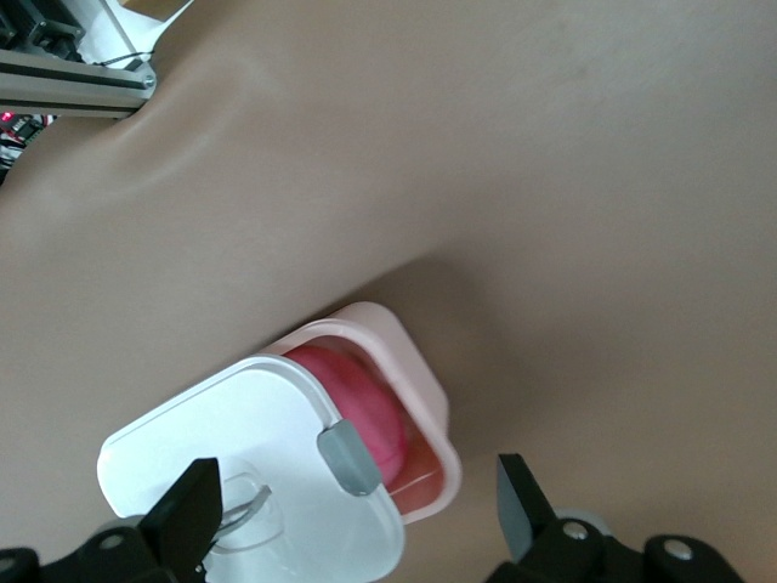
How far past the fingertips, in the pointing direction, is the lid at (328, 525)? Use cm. 16.7 cm.
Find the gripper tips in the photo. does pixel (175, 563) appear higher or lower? Lower.
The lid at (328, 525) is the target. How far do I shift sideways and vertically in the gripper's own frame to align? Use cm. 3.4 cm left, 13.1 cm down.
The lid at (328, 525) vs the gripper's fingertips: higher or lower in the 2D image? Lower.
